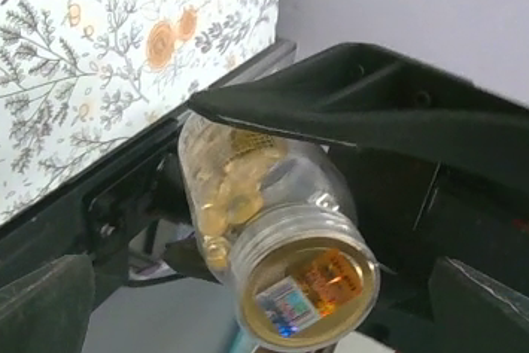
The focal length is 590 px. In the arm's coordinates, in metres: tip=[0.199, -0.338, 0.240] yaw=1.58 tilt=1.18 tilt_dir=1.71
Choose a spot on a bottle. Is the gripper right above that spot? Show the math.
Bottle: at (270, 201)
Spot straight below the gripper: (261, 271)
Error right in the picture ≈ 0.021 m
Error up in the picture ≈ 0.003 m
Picture right, in the arm's axes = (cos(yaw), sin(yaw)) = (cos(1.58), sin(1.58)) = (-0.009, 1.000)
Picture up, in the arm's axes = (-sin(yaw), cos(yaw)) = (-1.000, -0.009)
Move = error right × picture right + error up × picture up = 0.021 × (-0.009, 1.000) + 0.003 × (-1.000, -0.009) = (-0.003, 0.021) m
Target = tip + move = (0.199, -0.338) + (-0.003, 0.021) = (0.196, -0.317) m
Distance to move = √((-0.003)² + 0.021²) = 0.021 m
Lined up (within 0.02 m)? 0.021 ≥ 0.02, so no
